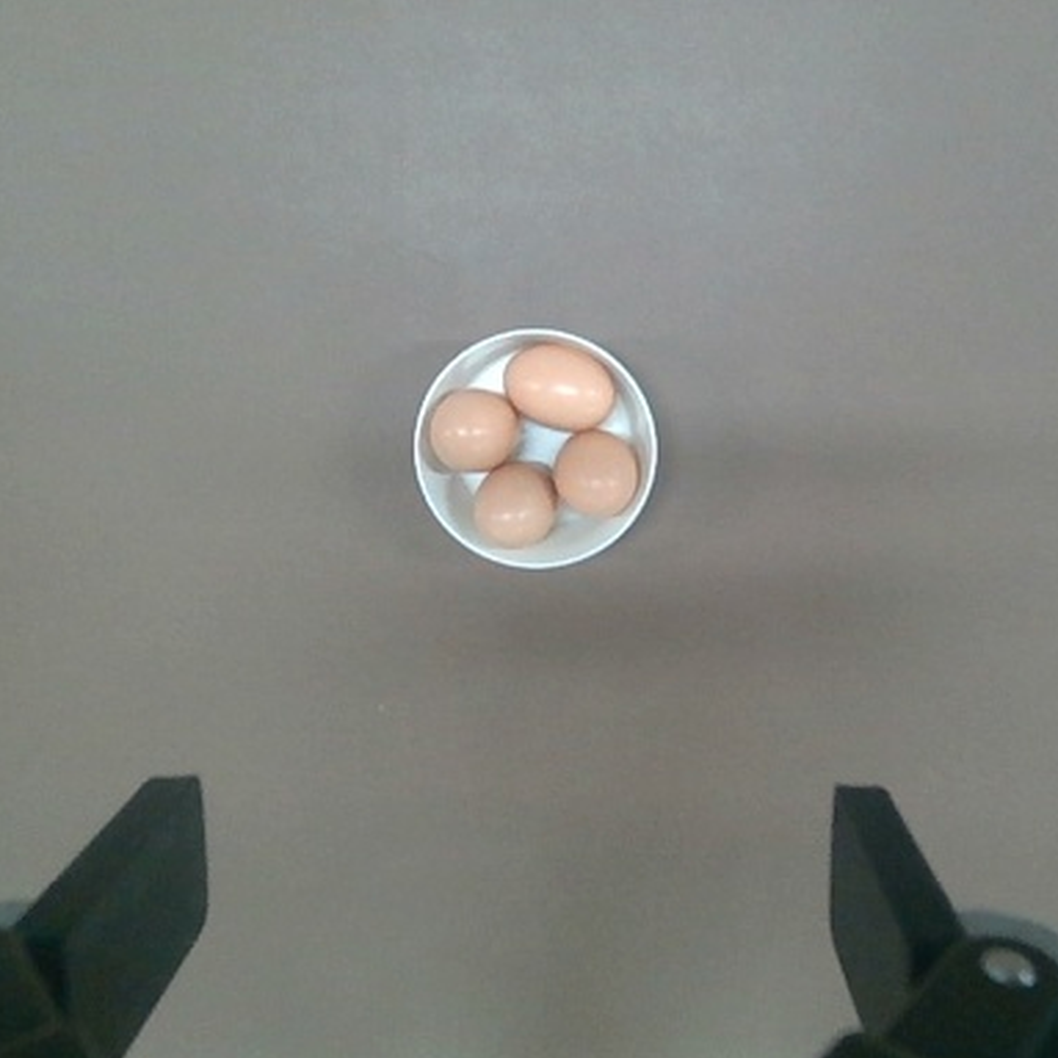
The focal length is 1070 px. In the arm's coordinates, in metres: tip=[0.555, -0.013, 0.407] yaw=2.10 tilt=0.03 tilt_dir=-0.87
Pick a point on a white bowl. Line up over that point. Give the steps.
White bowl: pixel (476, 368)
Spot straight below the gripper: (588, 452)
Gap right in the picture ~ -0.057 m
Gap up in the picture ~ 0.041 m
Picture right, in the arm's axes = (cos(yaw), sin(yaw)) = (cos(2.10), sin(2.10)) = (-0.505, 0.863)
Picture up, in the arm's axes = (-sin(yaw), cos(yaw)) = (-0.863, -0.505)
Move = gap right * picture right + gap up * picture up = -0.057 * (-0.505, 0.863) + 0.041 * (-0.863, -0.505) = (-0.007, -0.070) m
Goal = tip + move = (0.555, -0.013) + (-0.007, -0.070) = (0.548, -0.083) m
Distance to move = sqrt((-0.007)**2 + (-0.070)**2) = 0.070 m
Lined up already (within 0.02 m)? 0.070 >= 0.02, so no
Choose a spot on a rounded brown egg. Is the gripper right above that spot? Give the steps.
Rounded brown egg: pixel (595, 465)
Spot straight below the gripper: (588, 452)
Gap right in the picture ~ 0.004 m
Gap up in the picture ~ -0.006 m
Picture right, in the arm's axes = (cos(yaw), sin(yaw)) = (cos(2.10), sin(2.10)) = (-0.505, 0.863)
Picture up, in the arm's axes = (-sin(yaw), cos(yaw)) = (-0.863, -0.505)
Move = gap right * picture right + gap up * picture up = 0.004 * (-0.505, 0.863) + (-0.006) * (-0.863, -0.505) = (0.003, 0.006) m
Goal = tip + move = (0.555, -0.013) + (0.003, 0.006) = (0.558, -0.007) m
Distance to move = sqrt(0.003**2 + 0.006**2) = 0.007 m
Lined up (within 0.02 m)? 0.007 < 0.02, so yes
